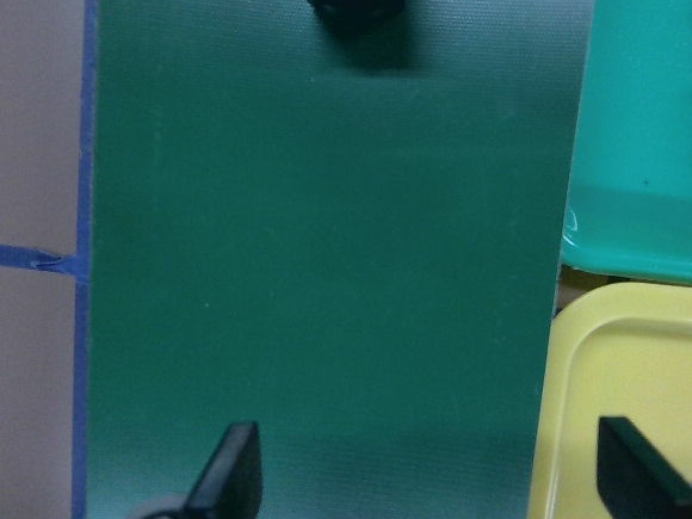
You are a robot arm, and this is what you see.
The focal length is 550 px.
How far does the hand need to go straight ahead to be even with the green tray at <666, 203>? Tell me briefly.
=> Around 8.7 cm forward.
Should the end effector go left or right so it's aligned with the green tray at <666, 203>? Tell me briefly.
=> Confirmed: right.
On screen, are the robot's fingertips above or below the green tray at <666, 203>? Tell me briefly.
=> The robot's fingertips appear below the green tray at <666, 203> in the picture.
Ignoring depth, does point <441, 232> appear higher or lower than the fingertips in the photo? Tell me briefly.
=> Point <441, 232> is higher in the photo.
